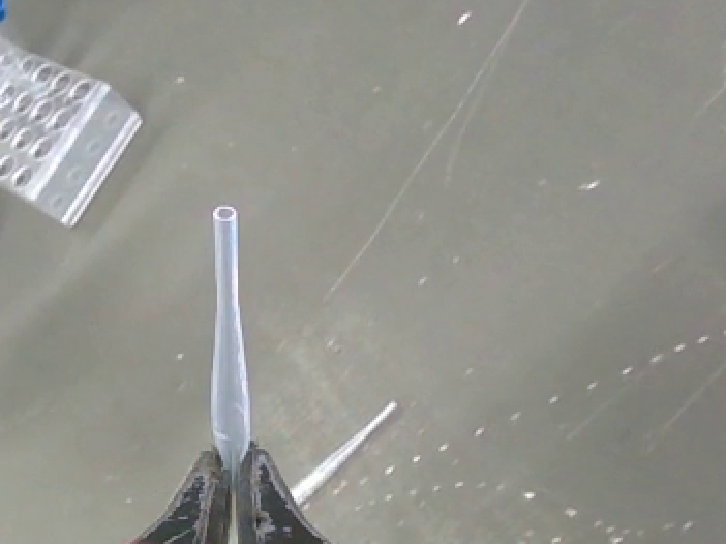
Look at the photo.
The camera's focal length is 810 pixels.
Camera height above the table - 31.4 cm.
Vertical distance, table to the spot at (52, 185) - 2.6 cm.
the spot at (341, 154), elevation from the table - 0.0 cm.
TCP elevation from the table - 18.5 cm.
